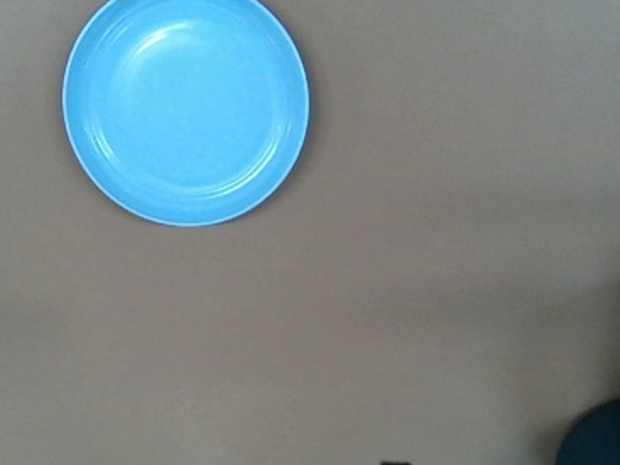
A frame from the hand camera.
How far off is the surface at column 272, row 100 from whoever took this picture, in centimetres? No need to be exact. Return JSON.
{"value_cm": 54}

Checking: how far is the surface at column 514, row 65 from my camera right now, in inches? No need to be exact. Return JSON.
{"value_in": 22}

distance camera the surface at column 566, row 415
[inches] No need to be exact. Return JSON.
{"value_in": 25}

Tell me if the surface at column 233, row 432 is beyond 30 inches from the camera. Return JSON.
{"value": false}

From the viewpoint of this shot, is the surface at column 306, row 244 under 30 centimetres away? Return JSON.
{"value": false}

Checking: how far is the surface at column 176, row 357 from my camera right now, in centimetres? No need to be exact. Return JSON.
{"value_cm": 60}

